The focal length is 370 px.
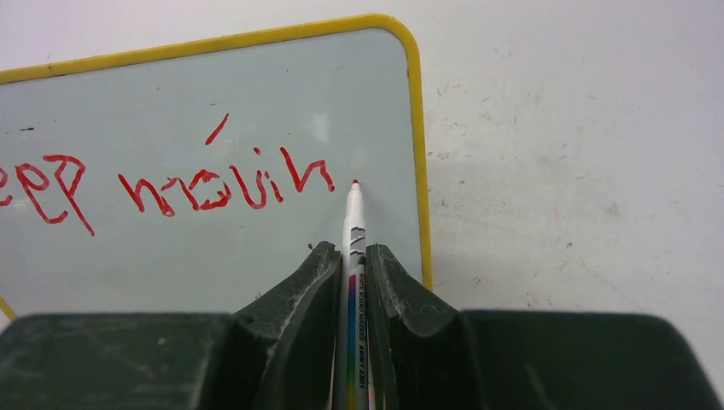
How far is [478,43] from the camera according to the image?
1.484 ft

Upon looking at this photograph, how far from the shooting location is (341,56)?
173 millimetres

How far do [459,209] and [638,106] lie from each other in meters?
0.223

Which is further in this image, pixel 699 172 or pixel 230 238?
pixel 699 172

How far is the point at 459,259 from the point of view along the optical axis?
31.4 cm

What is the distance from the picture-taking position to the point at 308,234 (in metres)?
0.221

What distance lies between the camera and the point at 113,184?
0.206m

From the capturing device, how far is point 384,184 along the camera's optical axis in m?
0.204

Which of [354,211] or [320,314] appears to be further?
[354,211]

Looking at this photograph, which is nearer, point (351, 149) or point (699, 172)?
point (351, 149)

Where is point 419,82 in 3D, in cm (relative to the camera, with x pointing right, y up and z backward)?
(2.9, 5.8, -17.7)

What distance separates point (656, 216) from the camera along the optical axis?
0.312m

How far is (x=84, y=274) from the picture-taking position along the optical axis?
24.3cm

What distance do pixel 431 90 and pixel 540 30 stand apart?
0.548 feet

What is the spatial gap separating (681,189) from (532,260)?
15.4 centimetres

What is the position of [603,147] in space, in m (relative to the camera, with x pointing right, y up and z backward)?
(0.235, 0.055, -0.354)

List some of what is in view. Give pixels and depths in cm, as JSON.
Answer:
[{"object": "marker", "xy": [352, 218], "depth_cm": 16.5}]

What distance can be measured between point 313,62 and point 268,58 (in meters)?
0.021
